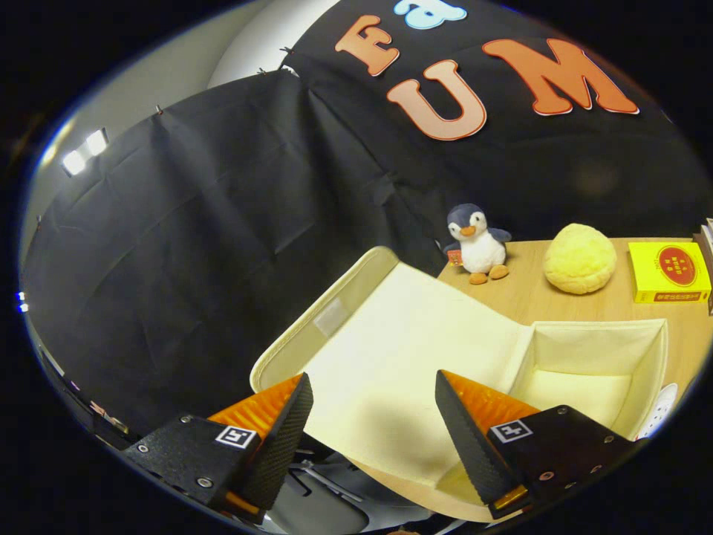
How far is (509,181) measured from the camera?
61.6cm

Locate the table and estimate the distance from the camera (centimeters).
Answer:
(532, 297), 44.4 centimeters

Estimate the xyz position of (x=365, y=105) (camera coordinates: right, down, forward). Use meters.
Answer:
(0.020, -0.736, 0.757)

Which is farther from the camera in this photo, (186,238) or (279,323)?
(279,323)

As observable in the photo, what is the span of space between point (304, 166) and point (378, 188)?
31.9 cm

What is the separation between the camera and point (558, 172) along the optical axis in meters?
0.453

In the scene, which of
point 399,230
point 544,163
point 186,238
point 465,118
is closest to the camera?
point 544,163

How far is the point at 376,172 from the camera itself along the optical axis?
3.109 ft

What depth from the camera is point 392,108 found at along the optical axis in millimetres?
701

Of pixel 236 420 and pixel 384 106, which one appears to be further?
pixel 384 106

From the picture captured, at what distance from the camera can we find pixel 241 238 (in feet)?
2.473

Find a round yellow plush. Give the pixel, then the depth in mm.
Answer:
(578, 258), 313 mm

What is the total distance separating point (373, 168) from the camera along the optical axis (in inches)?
37.10

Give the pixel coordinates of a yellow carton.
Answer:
(671, 273)

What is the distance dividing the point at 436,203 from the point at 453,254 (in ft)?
1.169

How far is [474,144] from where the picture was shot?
0.608 metres

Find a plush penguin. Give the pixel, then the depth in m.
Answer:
[477, 246], 0.550 m

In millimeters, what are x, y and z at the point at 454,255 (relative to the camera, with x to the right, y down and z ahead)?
(277, -39, 654)

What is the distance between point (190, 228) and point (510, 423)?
2.903 feet

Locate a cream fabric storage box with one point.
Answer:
(659,349)

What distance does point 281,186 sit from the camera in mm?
823

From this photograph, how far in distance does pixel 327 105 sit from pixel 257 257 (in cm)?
82.2
